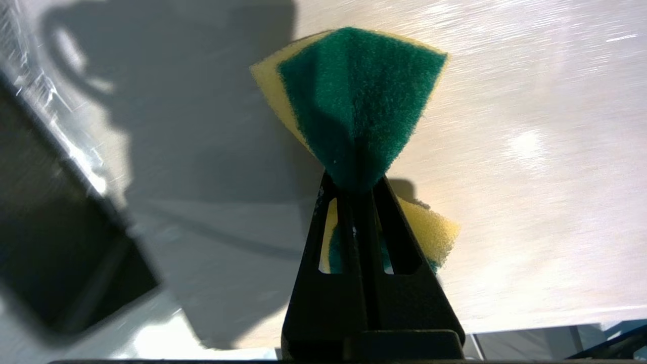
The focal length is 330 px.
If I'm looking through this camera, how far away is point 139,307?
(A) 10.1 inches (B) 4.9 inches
A

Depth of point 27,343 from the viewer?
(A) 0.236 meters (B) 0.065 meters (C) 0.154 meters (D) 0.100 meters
A

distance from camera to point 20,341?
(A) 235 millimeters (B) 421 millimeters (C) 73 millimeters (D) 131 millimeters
A

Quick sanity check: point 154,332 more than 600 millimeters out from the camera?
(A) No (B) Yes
A

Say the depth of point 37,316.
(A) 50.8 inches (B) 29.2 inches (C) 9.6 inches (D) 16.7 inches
C

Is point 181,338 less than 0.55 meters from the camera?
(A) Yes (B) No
A

